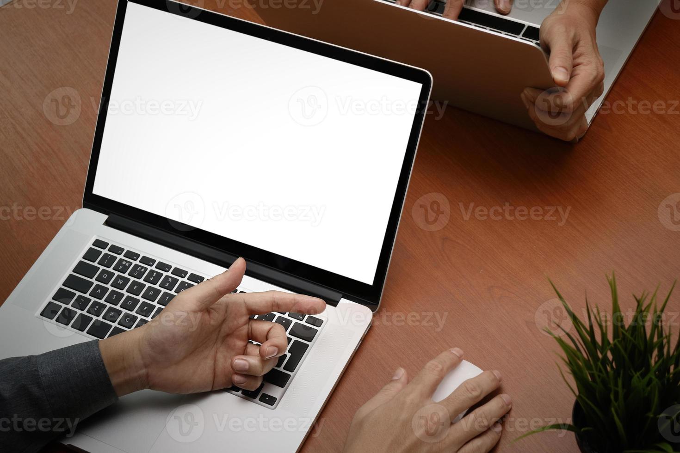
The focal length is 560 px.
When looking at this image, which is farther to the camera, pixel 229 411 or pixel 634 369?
pixel 229 411

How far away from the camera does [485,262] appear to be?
0.84m

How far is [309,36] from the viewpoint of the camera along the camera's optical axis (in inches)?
40.1

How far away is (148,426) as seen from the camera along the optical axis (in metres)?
0.70

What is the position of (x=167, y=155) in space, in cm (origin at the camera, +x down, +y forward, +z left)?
(-11, 85, 26)

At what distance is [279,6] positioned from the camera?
943mm

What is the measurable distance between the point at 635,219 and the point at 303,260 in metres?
0.51

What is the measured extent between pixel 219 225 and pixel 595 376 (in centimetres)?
53

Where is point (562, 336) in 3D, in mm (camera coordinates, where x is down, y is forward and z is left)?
(152, 774, -308)

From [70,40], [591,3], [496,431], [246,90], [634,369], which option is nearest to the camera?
[634,369]

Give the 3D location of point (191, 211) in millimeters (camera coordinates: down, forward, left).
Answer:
(-23, 839, 223)

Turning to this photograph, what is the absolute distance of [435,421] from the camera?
0.66 metres

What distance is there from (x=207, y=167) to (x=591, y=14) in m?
0.69

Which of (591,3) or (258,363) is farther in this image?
(591,3)

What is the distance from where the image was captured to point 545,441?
689 millimetres

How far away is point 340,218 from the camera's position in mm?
769

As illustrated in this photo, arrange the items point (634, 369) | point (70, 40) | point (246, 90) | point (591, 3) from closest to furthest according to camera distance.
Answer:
point (634, 369)
point (246, 90)
point (591, 3)
point (70, 40)

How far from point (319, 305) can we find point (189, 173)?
285 millimetres

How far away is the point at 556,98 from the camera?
822 mm

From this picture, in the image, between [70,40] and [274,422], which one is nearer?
[274,422]

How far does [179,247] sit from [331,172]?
0.27 metres

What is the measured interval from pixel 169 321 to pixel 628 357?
518 mm

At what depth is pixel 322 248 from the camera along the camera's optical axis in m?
0.78
